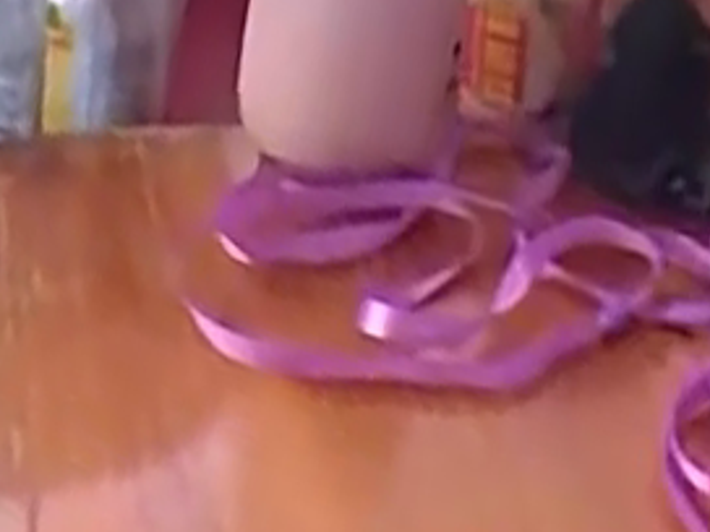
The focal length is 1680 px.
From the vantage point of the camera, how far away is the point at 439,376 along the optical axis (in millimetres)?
511

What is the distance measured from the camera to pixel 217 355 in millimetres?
513

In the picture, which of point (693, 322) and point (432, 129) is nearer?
point (693, 322)

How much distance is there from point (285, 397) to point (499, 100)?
263 millimetres

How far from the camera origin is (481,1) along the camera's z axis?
0.692m

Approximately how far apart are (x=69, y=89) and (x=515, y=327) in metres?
0.225

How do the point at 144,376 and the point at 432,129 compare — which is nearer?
the point at 144,376

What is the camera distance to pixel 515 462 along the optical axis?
20.08 inches

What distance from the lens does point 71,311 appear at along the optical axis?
1.765 feet

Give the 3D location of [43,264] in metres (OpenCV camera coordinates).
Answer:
(-0.103, -0.001, 0.552)

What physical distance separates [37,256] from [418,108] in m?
0.147

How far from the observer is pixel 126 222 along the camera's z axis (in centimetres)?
58.2

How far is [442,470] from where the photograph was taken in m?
0.505

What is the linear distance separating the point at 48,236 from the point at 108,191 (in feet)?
0.130

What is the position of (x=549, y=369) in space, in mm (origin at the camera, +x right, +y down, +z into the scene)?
(61, 32, 528)

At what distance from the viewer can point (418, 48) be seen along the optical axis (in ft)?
1.923

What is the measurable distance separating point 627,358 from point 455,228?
0.272 ft

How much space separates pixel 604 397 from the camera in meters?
0.525

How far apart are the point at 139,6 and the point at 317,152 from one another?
9.9cm

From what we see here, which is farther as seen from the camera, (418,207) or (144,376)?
(418,207)

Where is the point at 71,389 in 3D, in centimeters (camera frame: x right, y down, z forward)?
(-8.6, 3.8, 51.2)
